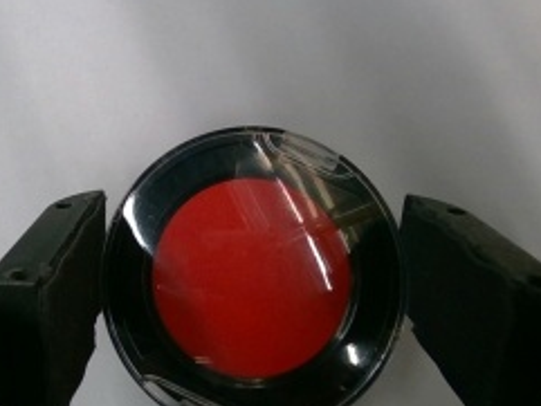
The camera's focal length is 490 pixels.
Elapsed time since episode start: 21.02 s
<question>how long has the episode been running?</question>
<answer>It's been running for 21.02 s.</answer>
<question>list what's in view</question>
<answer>A round black case with a clear lid and a red center, two dark gripper fingers, and a plain grey surface.</answer>
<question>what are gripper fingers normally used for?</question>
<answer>They're for grasping and holding objects so they can be picked up or moved.</answer>
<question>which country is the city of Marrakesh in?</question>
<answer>Marrakesh is in Morocco.</answer>
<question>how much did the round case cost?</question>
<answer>Can't tell its price from a photo.</answer>
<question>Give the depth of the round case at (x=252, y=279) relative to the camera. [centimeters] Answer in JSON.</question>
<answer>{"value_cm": 8.3}</answer>
